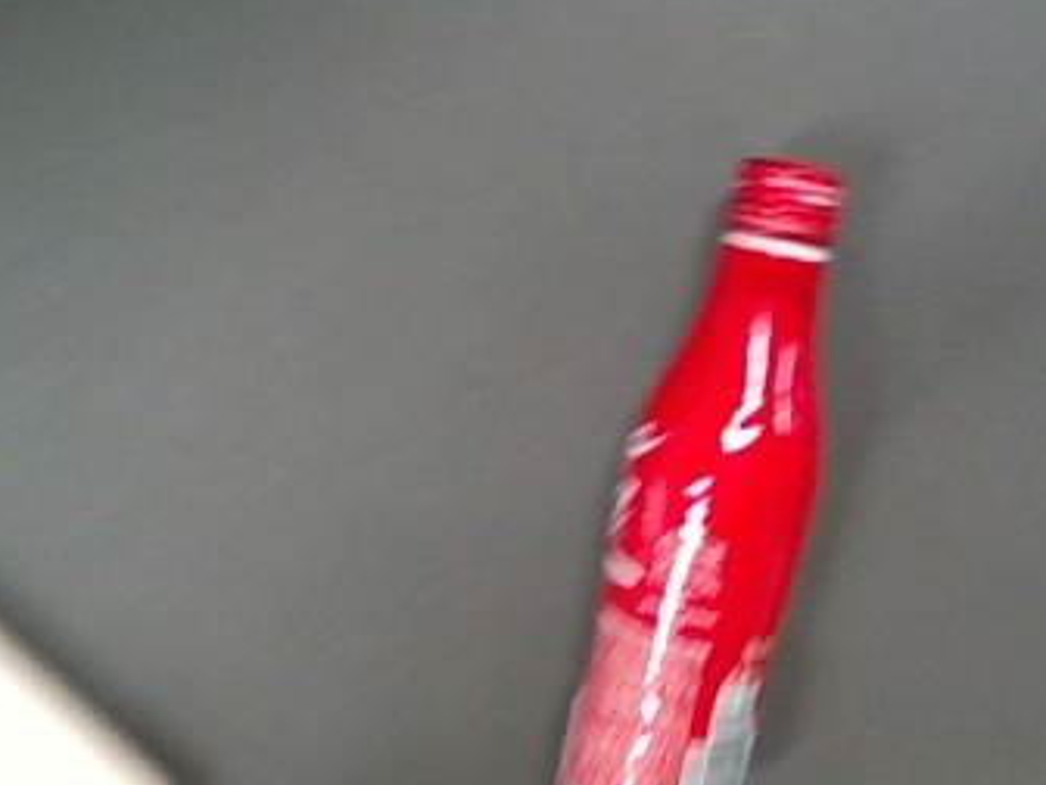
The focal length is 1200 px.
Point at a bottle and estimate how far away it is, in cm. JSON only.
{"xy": [711, 512], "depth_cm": 29.1}
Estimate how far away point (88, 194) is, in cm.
31.0
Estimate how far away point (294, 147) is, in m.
0.31
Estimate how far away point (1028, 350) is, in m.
0.34
